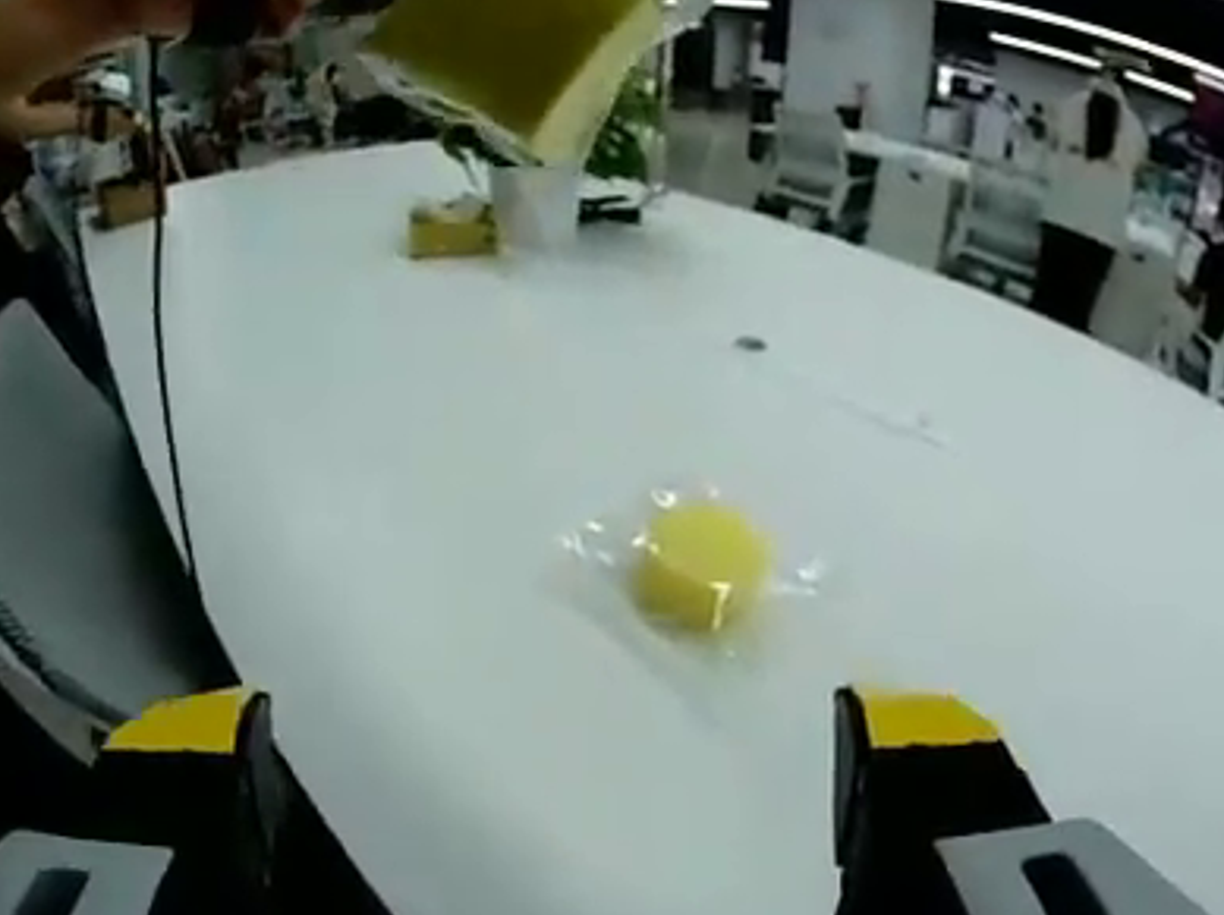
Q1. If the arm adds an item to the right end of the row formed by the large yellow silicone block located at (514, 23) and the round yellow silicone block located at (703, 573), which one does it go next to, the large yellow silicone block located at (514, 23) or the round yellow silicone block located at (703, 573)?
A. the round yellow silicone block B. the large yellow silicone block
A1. A. the round yellow silicone block

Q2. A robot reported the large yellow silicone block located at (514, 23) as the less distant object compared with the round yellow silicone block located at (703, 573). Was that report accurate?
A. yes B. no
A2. A. yes

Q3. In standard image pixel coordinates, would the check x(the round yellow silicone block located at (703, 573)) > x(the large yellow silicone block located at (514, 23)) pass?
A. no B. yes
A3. B. yes

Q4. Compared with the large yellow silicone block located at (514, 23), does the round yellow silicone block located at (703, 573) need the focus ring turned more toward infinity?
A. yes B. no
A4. A. yes

